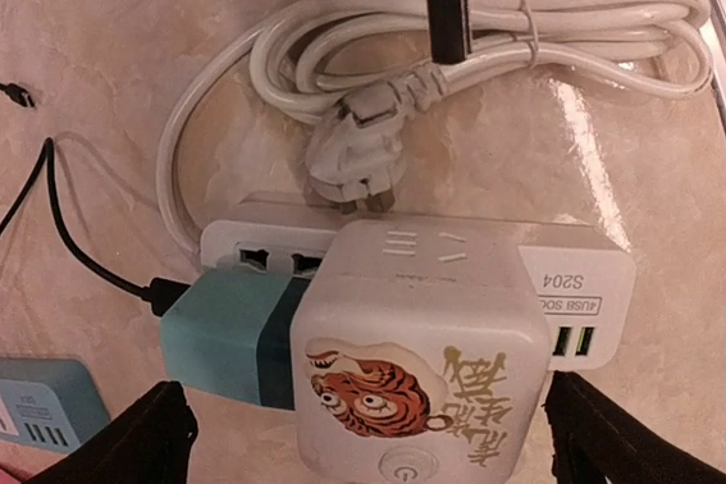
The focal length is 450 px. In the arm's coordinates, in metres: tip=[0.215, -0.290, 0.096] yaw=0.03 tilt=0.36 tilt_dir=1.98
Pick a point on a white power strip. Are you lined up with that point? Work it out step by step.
White power strip: pixel (583, 277)
Spot straight below the gripper: (366, 406)
Offset right in the picture ≈ 0.068 m
Offset up in the picture ≈ 0.010 m
Picture right, in the arm's axes = (cos(yaw), sin(yaw)) = (cos(0.03), sin(0.03)) = (1.000, 0.030)
Picture up, in the arm's axes = (-sin(yaw), cos(yaw)) = (-0.030, 1.000)
Move = offset right · picture right + offset up · picture up = 0.068 · (1.000, 0.030) + 0.010 · (-0.030, 1.000) = (0.068, 0.012) m
New position = tip + move = (0.215, -0.290) + (0.068, 0.012) = (0.283, -0.278) m
Length of the move = √(0.068² + 0.012²) = 0.069 m
Lined up (within 0.02 m)? 0.069 ≥ 0.02, so no
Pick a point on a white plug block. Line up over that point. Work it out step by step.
White plug block: pixel (420, 332)
Spot straight below the gripper: (366, 406)
Offset right in the picture ≈ 0.012 m
Offset up in the picture ≈ 0.022 m
Picture right, in the arm's axes = (cos(yaw), sin(yaw)) = (cos(0.03), sin(0.03)) = (1.000, 0.030)
Picture up, in the arm's axes = (-sin(yaw), cos(yaw)) = (-0.030, 1.000)
Move = offset right · picture right + offset up · picture up = 0.012 · (1.000, 0.030) + 0.022 · (-0.030, 1.000) = (0.011, 0.022) m
New position = tip + move = (0.215, -0.290) + (0.011, 0.022) = (0.226, -0.268) m
Length of the move = √(0.011² + 0.022²) = 0.025 m
Lined up before moving (within 0.02 m)? 0.025 ≥ 0.02, so no
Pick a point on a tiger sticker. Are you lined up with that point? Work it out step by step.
Tiger sticker: pixel (378, 389)
Spot straight below the gripper: (366, 406)
Offset right in the picture ≈ 0.003 m
Offset up in the picture ≈ 0.007 m
Picture right, in the arm's axes = (cos(yaw), sin(yaw)) = (cos(0.03), sin(0.03)) = (1.000, 0.030)
Picture up, in the arm's axes = (-sin(yaw), cos(yaw)) = (-0.030, 1.000)
Move = offset right · picture right + offset up · picture up = 0.003 · (1.000, 0.030) + 0.007 · (-0.030, 1.000) = (0.003, 0.007) m
New position = tip + move = (0.215, -0.290) + (0.003, 0.007) = (0.218, -0.283) m
Length of the move = √(0.003² + 0.007²) = 0.008 m
Lined up (within 0.02 m)? 0.008 < 0.02, so yes
